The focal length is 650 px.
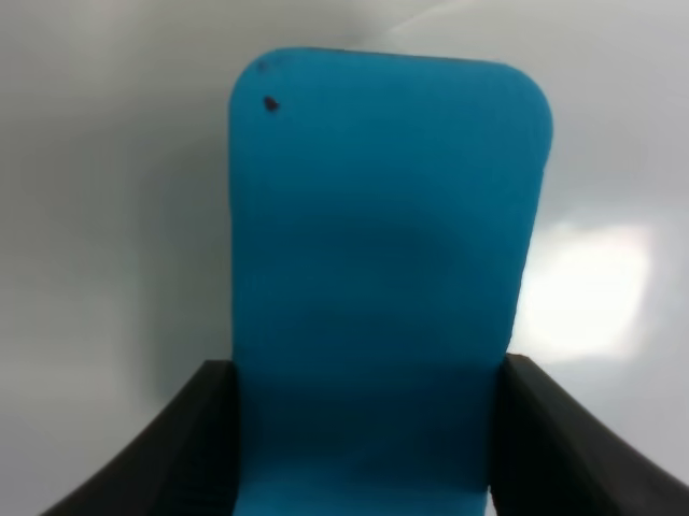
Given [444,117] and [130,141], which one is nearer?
[444,117]

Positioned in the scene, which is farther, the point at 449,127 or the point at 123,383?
the point at 123,383

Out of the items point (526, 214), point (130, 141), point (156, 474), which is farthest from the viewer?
point (130, 141)

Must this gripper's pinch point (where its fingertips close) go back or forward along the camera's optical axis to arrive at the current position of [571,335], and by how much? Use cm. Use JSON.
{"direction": "forward", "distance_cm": 4.2}

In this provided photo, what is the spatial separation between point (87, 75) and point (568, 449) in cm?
12.1

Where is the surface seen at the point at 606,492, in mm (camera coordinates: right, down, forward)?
(32, 28, 79)

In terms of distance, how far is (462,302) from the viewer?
10.9cm

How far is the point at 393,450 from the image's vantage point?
116 mm

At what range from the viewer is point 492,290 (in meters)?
0.11

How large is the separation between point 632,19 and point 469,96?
2.66 inches

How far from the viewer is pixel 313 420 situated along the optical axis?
0.373ft

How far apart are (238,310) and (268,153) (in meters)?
0.03

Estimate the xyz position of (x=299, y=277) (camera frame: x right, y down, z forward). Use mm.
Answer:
(-7, 3, 106)

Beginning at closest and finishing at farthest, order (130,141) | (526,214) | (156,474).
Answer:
1. (156,474)
2. (526,214)
3. (130,141)

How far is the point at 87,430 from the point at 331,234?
9.4 centimetres

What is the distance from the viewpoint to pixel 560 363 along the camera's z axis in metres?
0.16

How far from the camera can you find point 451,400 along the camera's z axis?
0.372 ft

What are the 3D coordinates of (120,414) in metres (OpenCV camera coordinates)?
(-0.055, 0.037, 0.161)

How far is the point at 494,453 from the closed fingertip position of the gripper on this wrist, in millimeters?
24

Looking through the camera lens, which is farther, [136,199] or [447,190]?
[136,199]

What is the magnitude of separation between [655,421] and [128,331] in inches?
5.27

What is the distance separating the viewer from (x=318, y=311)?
4.26 inches

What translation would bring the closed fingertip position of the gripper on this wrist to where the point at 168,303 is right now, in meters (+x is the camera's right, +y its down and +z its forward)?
(-0.046, -0.021, 0.034)

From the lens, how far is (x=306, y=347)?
0.361ft

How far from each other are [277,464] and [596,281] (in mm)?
91

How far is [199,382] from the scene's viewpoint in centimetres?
10.7

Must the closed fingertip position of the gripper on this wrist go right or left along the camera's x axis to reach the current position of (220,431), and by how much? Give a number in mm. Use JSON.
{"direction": "left", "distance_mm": 24}
